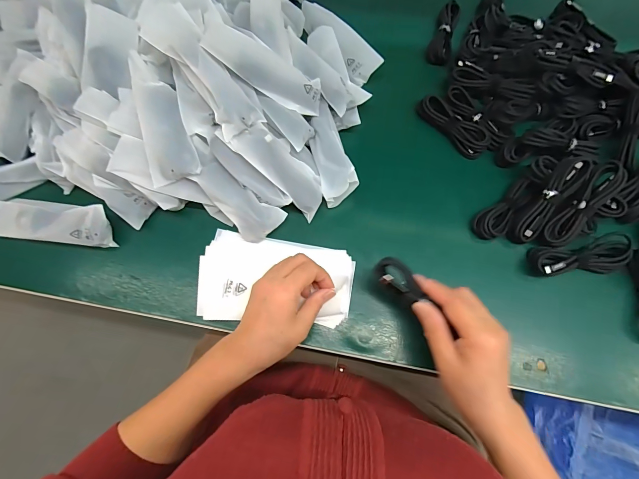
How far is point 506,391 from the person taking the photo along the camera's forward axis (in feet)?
0.91

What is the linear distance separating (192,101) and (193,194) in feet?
0.35

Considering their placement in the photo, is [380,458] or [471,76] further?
[471,76]

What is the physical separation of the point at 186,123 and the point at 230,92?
66 mm

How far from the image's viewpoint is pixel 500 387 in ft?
0.89

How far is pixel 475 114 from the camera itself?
42.9 cm

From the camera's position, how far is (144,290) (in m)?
0.38

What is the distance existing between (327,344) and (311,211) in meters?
0.16

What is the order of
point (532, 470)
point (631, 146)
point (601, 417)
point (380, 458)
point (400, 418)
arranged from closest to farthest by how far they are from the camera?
point (380, 458) → point (400, 418) → point (532, 470) → point (631, 146) → point (601, 417)

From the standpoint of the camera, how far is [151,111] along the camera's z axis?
35.3 cm

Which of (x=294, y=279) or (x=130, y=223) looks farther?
(x=130, y=223)

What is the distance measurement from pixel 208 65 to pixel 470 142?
33.7 cm

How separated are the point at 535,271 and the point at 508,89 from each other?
0.813ft

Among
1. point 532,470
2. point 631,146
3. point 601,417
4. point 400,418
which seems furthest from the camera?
point 601,417

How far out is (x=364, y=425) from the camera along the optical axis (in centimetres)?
22.2

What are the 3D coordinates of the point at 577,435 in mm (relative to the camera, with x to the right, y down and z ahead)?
(646, 491, 781)

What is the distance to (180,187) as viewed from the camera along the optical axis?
1.233 ft

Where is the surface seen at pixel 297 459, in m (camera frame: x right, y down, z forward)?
(-0.013, 0.137, 0.194)

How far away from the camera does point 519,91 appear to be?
417 millimetres

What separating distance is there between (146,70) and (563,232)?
0.53 metres

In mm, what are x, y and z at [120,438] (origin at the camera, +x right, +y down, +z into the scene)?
(-180, 179, 281)

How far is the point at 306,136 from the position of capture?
0.40 m

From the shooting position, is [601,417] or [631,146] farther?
[601,417]
